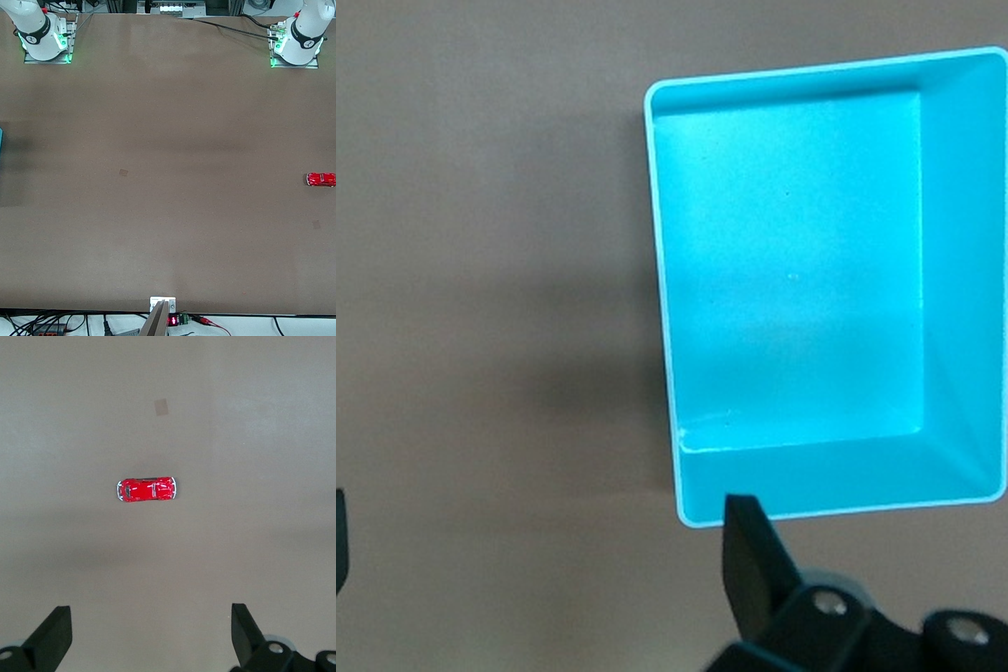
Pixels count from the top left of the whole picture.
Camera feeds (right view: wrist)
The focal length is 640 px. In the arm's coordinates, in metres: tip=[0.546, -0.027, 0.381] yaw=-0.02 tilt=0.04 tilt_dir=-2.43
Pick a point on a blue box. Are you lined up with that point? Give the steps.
Blue box: pixel (964, 293)
Going straight down, the gripper lands at: (578, 285)
Gap right in the image ≈ 0.293 m
Gap up in the image ≈ 0.000 m
Image right, in the arm's axes = (cos(yaw), sin(yaw)) = (cos(-0.02), sin(-0.02)) = (1.000, -0.020)
Image up, in the arm's axes = (-sin(yaw), cos(yaw)) = (0.020, 1.000)
Move = gap right × image right + gap up × image up = 0.293 × (1.000, -0.020) + 0.000 × (0.020, 1.000) = (0.293, -0.006) m
Goal = tip + move = (0.546, -0.027) + (0.293, -0.006) = (0.839, -0.033) m
Length of the move = √(0.293² + (-0.006)²) = 0.293 m
Lined up (within 0.02 m)? 0.293 ≥ 0.02, so no
